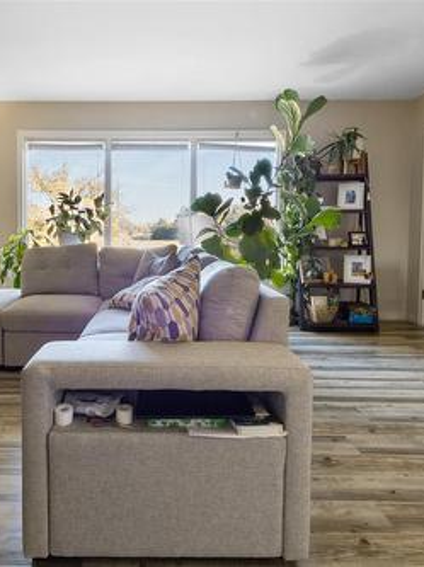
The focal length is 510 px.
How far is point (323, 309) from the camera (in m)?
5.246
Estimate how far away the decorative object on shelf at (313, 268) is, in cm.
534.8
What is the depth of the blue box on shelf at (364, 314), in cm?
523.4
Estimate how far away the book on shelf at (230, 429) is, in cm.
148.0
